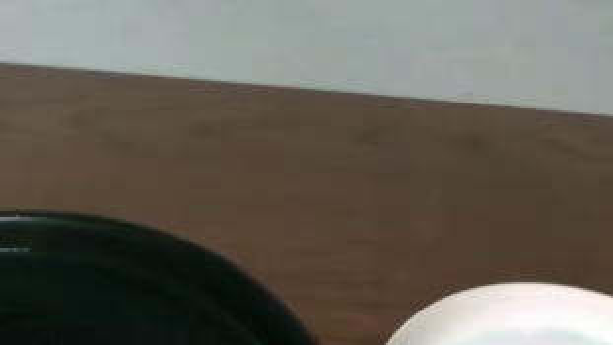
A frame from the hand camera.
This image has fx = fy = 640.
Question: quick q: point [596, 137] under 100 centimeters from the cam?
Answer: yes

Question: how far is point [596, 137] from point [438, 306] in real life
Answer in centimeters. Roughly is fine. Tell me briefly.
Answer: Just about 33 centimeters.

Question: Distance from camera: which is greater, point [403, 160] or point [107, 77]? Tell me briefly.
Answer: Farther: point [107, 77]

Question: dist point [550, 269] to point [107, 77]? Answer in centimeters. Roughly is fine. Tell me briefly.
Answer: Around 43 centimeters, point to point.

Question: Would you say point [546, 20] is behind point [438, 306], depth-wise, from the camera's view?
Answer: yes

